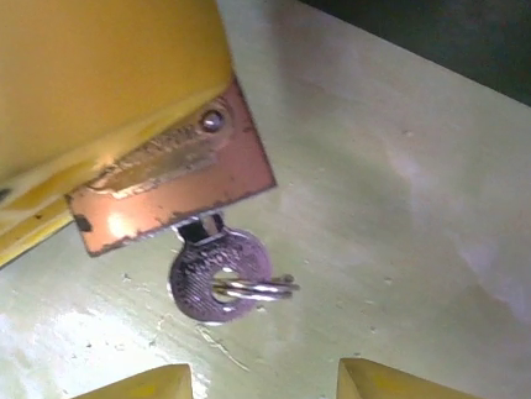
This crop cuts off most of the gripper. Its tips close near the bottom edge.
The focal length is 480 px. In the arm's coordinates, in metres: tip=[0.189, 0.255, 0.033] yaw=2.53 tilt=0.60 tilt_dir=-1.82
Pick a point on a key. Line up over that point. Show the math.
Key: at (215, 250)
Where the gripper would land: (286, 359)
Gap right in the image ≈ -0.007 m
Gap up in the image ≈ 0.026 m
Image right, in the arm's axes = (cos(yaw), sin(yaw)) = (cos(2.53), sin(2.53)) = (-0.819, 0.574)
Image up, in the arm's axes = (-sin(yaw), cos(yaw)) = (-0.574, -0.819)
Move = gap right × image right + gap up × image up = -0.007 × (-0.819, 0.574) + 0.026 × (-0.574, -0.819) = (-0.009, -0.025) m
New position = tip + move = (0.189, 0.255) + (-0.009, -0.025) = (0.180, 0.230) m
Distance to move = √((-0.009)² + (-0.025)²) = 0.027 m
Lined up before moving (within 0.02 m)? 0.027 ≥ 0.02, so no
